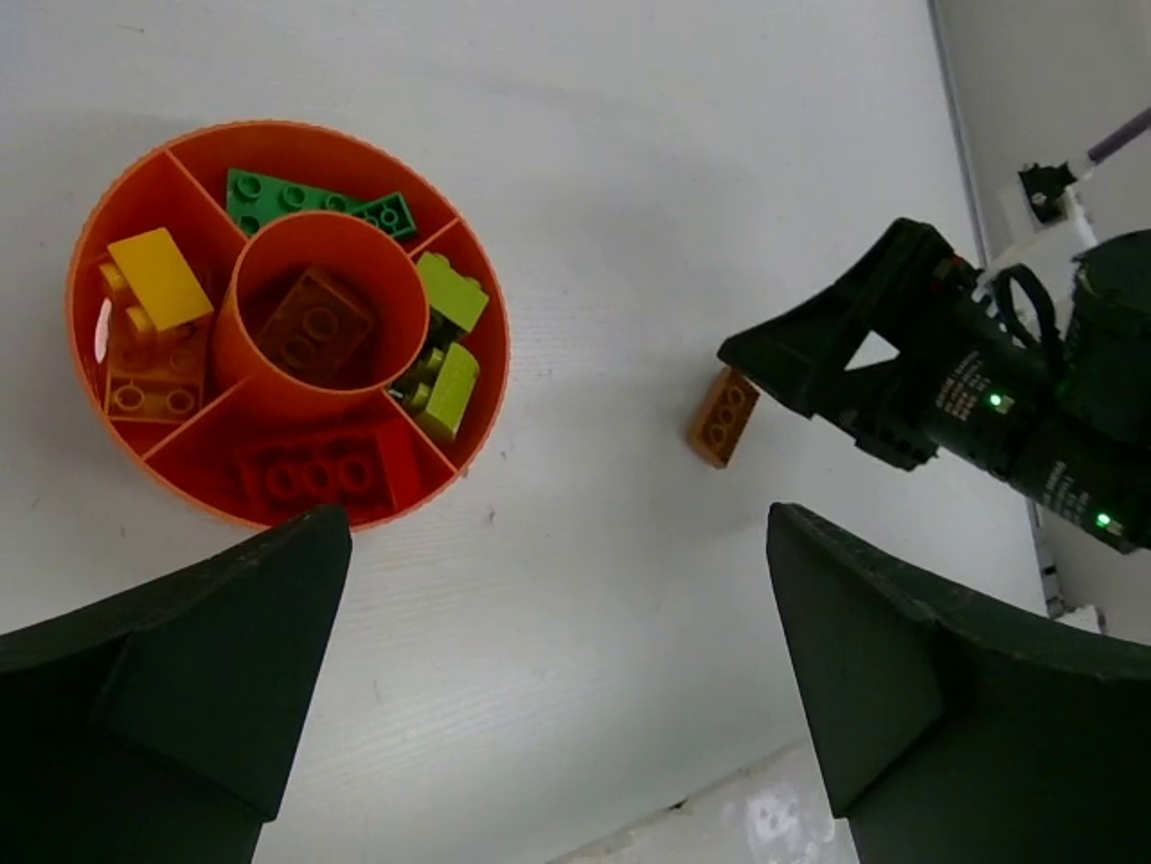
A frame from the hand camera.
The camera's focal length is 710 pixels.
Can you tell me if the yellow brick at (159, 279) is right or left of the bowl at (472, 270) in this shot?

left

Is the yellow brick at (159, 279) more than 0.3 in in width? Write 1 for yes and 0 for no.

1

On screen, must the red brick at (324, 472) move down or up to reach the brown brick at (315, 324)?

up

Is the yellow brick at (159, 279) down or up from the red brick at (324, 472) as it appears in the image?

up

